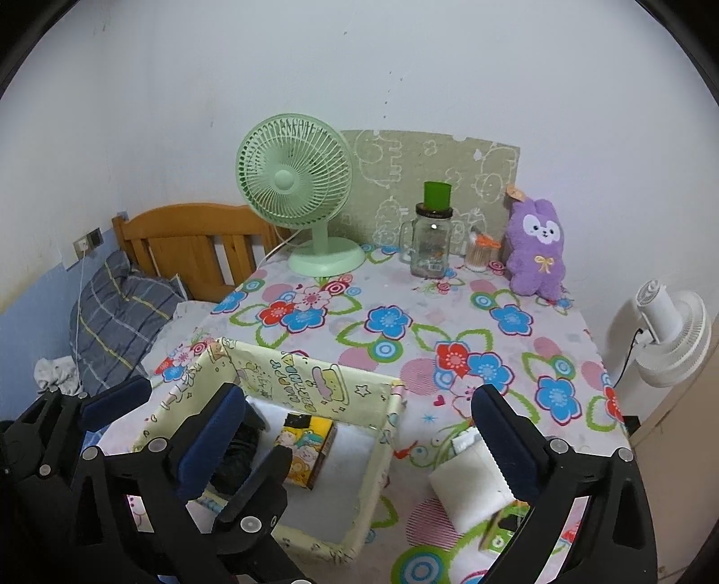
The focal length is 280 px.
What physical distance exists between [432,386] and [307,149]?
38.6 cm

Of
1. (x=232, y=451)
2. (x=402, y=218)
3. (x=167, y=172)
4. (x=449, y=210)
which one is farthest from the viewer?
(x=167, y=172)

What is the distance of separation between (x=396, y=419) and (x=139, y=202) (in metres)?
1.201

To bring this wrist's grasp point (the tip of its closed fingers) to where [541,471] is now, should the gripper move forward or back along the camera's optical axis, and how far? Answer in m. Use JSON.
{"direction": "back", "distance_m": 0.074}

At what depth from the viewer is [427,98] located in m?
0.445

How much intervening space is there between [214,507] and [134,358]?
2.637 ft

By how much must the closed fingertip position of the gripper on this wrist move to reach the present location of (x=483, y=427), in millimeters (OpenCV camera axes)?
(50, 12, -34)

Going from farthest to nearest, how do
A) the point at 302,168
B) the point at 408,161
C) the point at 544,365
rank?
the point at 408,161 > the point at 302,168 > the point at 544,365

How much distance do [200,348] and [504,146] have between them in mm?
703

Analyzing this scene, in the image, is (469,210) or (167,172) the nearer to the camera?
(469,210)

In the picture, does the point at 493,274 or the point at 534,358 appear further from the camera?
the point at 493,274

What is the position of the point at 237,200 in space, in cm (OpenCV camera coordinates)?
(-34.2, -30.8, 70.0)

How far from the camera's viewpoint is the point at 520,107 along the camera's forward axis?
39.0cm

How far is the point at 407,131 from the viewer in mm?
504

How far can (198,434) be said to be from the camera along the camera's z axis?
71 millimetres

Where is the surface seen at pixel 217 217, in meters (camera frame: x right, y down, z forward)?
(-0.413, -0.268, 0.714)

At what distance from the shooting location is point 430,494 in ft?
0.714

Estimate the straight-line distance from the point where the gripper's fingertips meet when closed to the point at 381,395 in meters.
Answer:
0.111

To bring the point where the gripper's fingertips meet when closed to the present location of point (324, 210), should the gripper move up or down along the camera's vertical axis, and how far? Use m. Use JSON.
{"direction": "up", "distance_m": 0.205}

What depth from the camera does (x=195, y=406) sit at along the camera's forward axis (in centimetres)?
22.7

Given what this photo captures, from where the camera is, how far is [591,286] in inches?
21.68

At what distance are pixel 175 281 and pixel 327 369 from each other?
3.091ft

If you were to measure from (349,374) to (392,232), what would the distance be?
49.7 centimetres

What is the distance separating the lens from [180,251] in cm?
84.0

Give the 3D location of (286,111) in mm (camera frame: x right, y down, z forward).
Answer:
(-171, -472, 528)

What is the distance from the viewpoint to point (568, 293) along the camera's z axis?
0.488 metres

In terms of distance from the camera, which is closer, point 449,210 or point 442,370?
point 442,370
